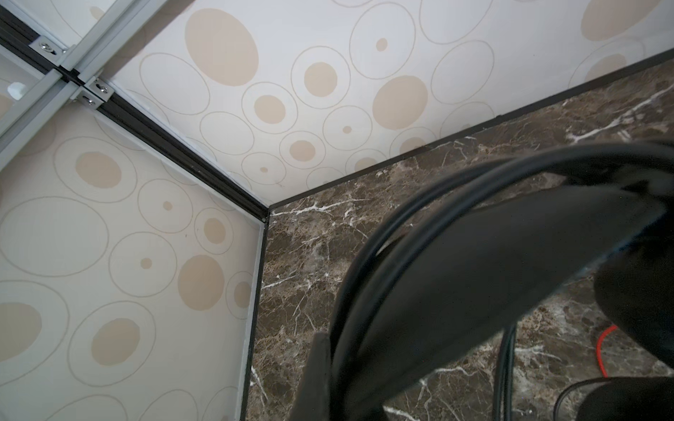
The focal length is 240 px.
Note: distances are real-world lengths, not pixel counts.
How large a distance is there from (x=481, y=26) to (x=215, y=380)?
735 millimetres

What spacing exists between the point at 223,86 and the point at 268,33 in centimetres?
12.3

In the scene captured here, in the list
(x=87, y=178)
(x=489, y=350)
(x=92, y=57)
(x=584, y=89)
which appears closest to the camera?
(x=489, y=350)

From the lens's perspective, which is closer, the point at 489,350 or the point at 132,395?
the point at 489,350

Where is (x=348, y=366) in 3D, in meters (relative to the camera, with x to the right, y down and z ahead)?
(0.003, 0.041, 0.068)

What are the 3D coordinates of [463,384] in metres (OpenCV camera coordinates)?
(0.164, 0.211, 0.311)

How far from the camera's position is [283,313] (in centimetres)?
48.4

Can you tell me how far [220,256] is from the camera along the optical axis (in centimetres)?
54.9

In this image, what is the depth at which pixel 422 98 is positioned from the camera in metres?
0.455

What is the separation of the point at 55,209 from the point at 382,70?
0.524m

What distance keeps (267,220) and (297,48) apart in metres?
0.410

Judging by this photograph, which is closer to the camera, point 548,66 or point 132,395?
point 132,395

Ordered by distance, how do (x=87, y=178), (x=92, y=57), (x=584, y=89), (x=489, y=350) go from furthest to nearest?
(x=584, y=89)
(x=87, y=178)
(x=92, y=57)
(x=489, y=350)

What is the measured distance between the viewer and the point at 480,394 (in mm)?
300

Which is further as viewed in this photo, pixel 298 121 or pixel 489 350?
pixel 298 121

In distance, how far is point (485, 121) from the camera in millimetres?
492

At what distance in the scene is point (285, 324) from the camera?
1.541 ft

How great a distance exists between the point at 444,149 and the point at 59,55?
25.18 inches

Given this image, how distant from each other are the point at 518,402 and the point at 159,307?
536 millimetres

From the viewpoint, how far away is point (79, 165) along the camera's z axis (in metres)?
0.365

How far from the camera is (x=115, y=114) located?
1.346 ft

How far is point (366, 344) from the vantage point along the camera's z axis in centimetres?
6.9

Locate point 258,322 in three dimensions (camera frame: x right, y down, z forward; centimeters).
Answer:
(-16.6, 21.9, 50.3)
